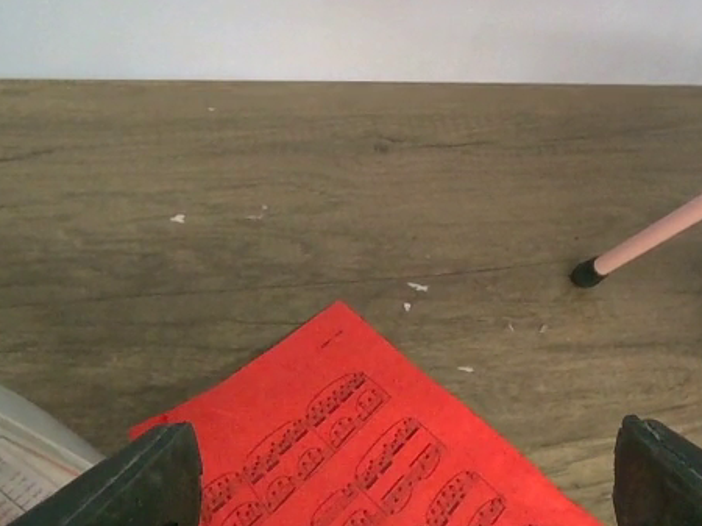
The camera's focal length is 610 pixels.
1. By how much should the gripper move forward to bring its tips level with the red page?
Estimated 186mm.
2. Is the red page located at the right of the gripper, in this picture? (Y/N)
N
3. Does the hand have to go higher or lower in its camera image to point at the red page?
Needs to go down.
